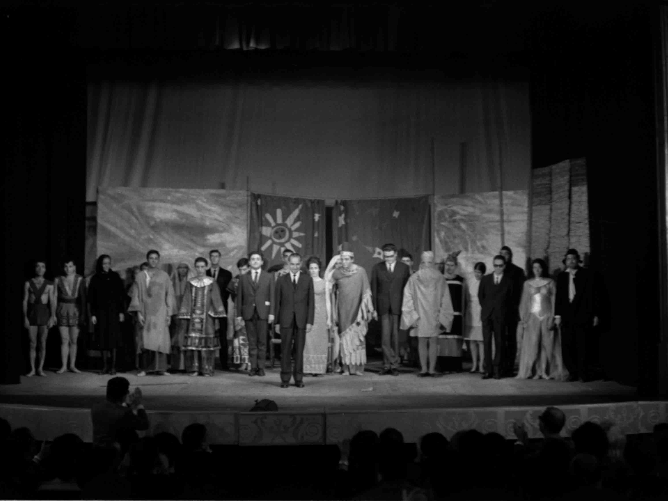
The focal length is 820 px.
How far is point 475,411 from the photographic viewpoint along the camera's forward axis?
6.22 meters

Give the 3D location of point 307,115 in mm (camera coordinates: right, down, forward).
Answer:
(-370, -1912, 11583)

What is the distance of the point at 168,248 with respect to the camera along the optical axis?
10.8 m

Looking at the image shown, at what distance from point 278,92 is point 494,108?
3.01 m

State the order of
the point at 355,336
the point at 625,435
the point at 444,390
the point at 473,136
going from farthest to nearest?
the point at 473,136
the point at 355,336
the point at 444,390
the point at 625,435

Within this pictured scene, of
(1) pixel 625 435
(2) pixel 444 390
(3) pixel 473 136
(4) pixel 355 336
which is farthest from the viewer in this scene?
(3) pixel 473 136

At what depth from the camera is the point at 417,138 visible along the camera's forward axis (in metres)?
11.4

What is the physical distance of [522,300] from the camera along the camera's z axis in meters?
8.96

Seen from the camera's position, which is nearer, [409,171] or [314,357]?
[314,357]

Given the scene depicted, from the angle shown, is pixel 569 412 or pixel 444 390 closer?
pixel 569 412

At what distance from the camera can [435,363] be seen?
9.20 metres

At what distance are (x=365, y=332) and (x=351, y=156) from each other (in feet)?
10.3

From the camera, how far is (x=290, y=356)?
817cm

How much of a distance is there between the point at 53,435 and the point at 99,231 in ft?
15.5

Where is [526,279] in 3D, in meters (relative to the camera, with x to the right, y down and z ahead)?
(2.27, 0.34, 9.62)

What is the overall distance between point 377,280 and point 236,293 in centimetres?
164

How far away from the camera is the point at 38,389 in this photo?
793cm

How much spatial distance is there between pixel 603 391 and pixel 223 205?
5.53 meters

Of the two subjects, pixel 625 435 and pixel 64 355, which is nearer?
pixel 625 435

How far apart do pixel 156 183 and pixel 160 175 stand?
4.7 inches

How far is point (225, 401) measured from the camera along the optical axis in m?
7.23

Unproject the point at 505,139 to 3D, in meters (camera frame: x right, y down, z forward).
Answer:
(2.36, -1.53, 11.21)

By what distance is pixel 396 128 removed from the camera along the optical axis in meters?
11.5
